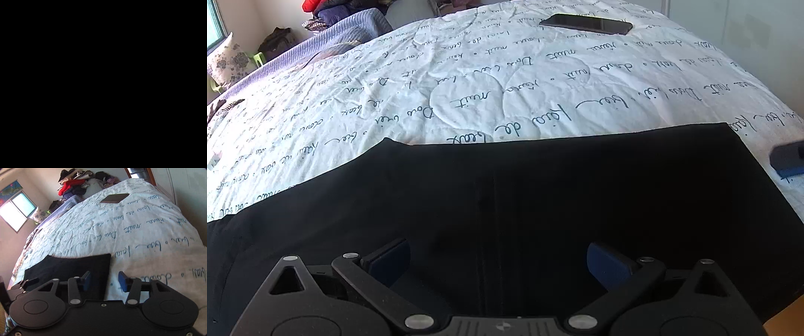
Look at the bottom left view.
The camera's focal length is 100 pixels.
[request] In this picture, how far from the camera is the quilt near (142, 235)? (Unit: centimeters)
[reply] 19 cm.
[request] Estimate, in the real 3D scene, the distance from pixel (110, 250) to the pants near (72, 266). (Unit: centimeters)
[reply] 11 cm.
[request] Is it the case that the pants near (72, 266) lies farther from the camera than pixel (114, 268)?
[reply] Yes.
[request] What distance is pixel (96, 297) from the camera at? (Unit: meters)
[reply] 0.16 m.
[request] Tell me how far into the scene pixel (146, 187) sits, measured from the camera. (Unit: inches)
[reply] 12 in.
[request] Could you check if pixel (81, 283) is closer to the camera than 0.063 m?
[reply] No.
